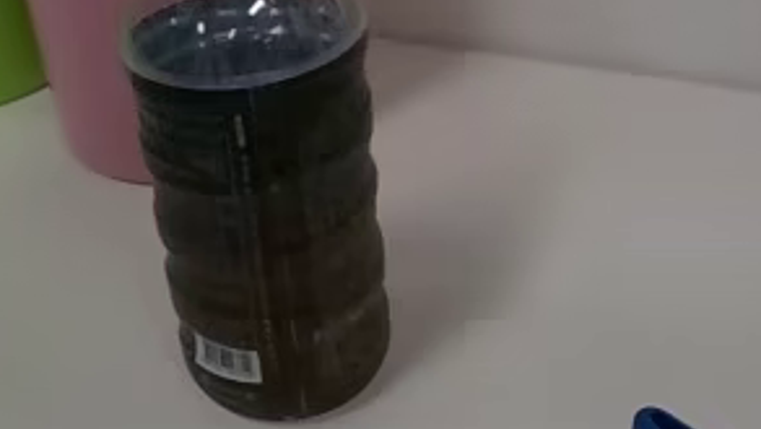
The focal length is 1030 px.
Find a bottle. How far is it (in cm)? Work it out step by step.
Location: (245, 58)
Edges: (139, 114), (366, 96)
Size in the image = √((366 − 139)² + (114 − 96)²) = 228 px
Real size ≈ 6.3 cm
Depth = focal length × real size ÷ size in the image = 1030 × 6.3 ÷ 228 = 28.5 cm
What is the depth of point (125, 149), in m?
0.442
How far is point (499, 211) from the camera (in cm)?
40.2
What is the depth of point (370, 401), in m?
0.322
